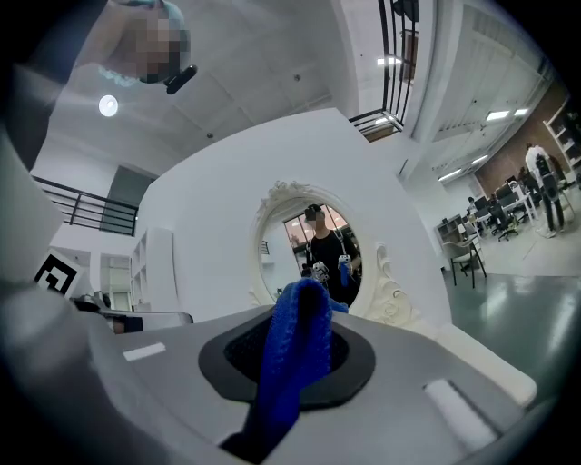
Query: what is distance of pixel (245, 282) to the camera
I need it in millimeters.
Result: 661 mm
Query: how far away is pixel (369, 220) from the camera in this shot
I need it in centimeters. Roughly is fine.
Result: 49 cm
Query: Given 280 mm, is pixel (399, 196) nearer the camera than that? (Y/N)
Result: N
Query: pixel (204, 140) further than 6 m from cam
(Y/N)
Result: N
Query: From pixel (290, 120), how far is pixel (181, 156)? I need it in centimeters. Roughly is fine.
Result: 508 cm
